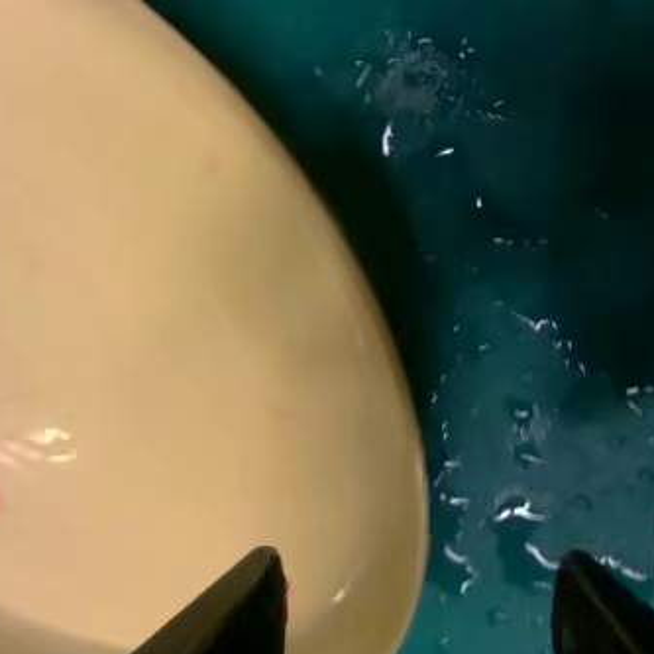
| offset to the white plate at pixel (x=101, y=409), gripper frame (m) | left 0.065 / up 0.006 / forward 0.042 |
